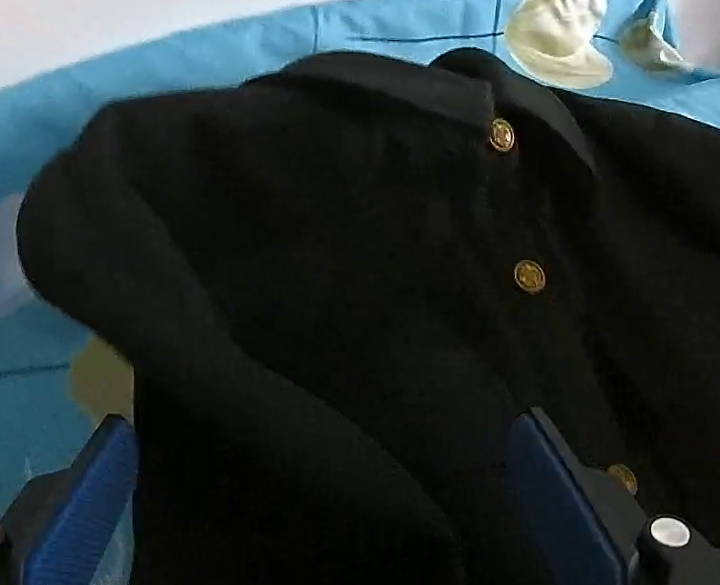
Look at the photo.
<question>the depth at the surface at (9,335)? Reply in plain English.</question>
<answer>It's roughly 18.8 cm from the lens.</answer>
<question>The surface at (713,114) or the surface at (170,39), farther from camera? Reply in plain English.</question>
<answer>The surface at (713,114) sits farther back.</answer>
<question>Depth of the surface at (398,14) from the viewer? Reply in plain English.</question>
<answer>Maybe 29.6 cm.</answer>
<question>Which is the closer of the two, the surface at (370,14) or the surface at (36,490)? Reply in plain English.</question>
<answer>The surface at (36,490) is closest.</answer>
<question>Give an estimate of the distance between the surface at (370,14) and the surface at (36,490). Reply in plain English.</question>
<answer>Looks like 28.8 cm.</answer>
<question>Between the surface at (398,14) and the surface at (713,114), what's the distance? Reply in plain English.</question>
<answer>25.4 cm</answer>
